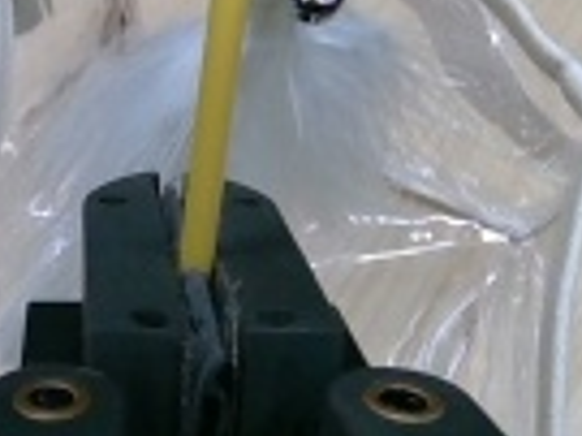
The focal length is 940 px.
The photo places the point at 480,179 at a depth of 415 mm.
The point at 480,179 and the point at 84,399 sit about 358 mm from each other.
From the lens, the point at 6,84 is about 202 mm away.
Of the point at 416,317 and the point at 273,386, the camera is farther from the point at 416,317.
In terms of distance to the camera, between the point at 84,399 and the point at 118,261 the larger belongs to the point at 118,261.
